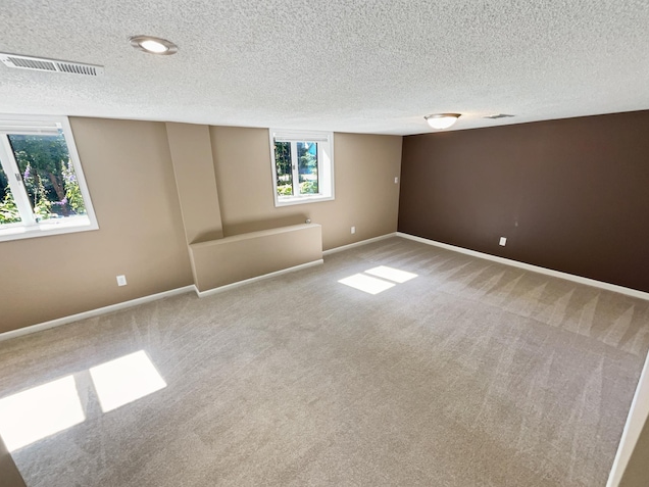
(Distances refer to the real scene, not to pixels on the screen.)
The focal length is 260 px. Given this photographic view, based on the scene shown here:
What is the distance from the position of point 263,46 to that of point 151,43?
1.34 ft

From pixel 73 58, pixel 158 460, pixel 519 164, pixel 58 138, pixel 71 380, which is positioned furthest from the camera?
pixel 519 164

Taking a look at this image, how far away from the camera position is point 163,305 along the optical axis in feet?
9.88

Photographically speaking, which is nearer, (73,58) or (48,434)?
(73,58)

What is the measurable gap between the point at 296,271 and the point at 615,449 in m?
3.27

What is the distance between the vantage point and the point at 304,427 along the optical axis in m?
1.61

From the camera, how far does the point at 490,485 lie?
129 centimetres

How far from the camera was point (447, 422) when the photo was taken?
1.62m

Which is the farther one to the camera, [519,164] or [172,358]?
[519,164]

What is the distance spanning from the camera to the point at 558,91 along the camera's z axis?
1.78 metres

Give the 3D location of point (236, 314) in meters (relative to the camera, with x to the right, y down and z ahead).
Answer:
(-0.94, 0.76, 2.79)

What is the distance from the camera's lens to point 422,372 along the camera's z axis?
200 centimetres

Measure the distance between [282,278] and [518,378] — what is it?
2.73m

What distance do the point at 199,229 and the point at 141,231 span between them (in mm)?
590

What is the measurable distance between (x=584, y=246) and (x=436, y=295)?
198 cm

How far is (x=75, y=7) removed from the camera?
740mm

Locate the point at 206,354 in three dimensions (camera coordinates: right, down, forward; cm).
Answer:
(-101, 95, 223)

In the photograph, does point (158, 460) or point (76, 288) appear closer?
point (158, 460)

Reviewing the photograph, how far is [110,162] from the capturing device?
8.69 feet

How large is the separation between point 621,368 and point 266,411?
8.79ft

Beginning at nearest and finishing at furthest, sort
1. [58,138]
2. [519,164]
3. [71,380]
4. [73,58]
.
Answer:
[73,58]
[71,380]
[58,138]
[519,164]

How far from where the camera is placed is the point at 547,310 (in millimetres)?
2732

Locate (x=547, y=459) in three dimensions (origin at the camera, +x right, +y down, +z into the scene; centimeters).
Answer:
(120, 117, 140)
